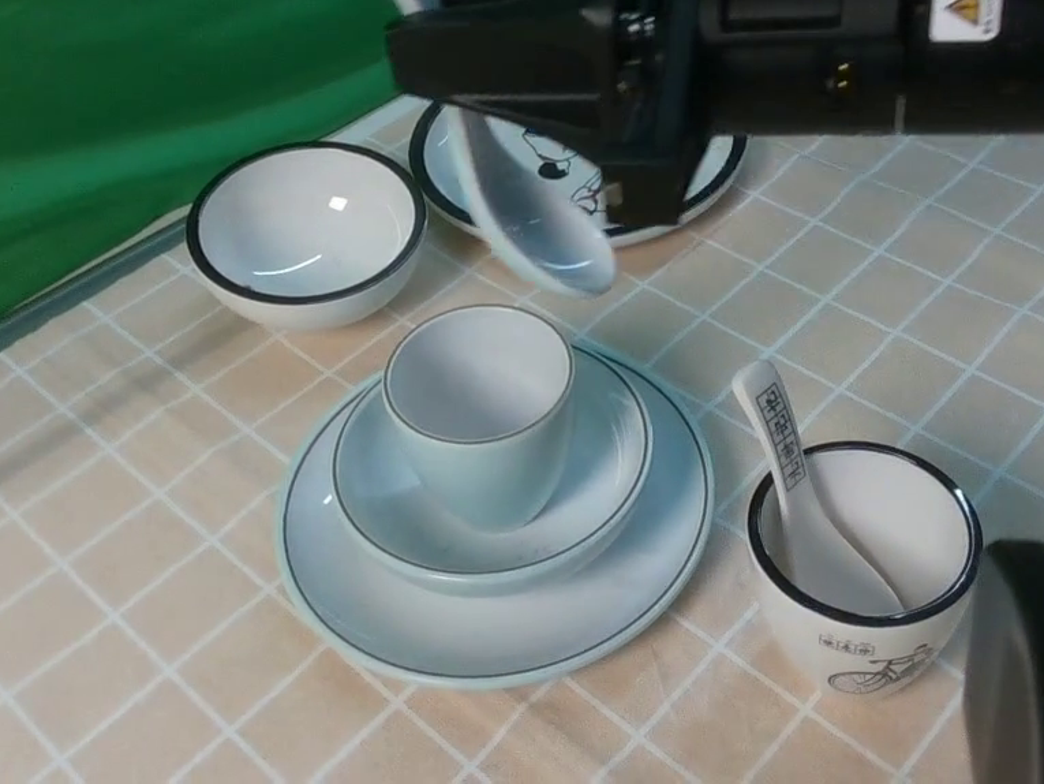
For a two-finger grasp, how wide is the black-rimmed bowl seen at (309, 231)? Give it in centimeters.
Roughly 11.1 centimeters.
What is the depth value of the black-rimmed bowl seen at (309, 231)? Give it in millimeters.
Roughly 625 millimeters.
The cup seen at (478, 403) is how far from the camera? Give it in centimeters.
Roughly 48.7 centimeters.
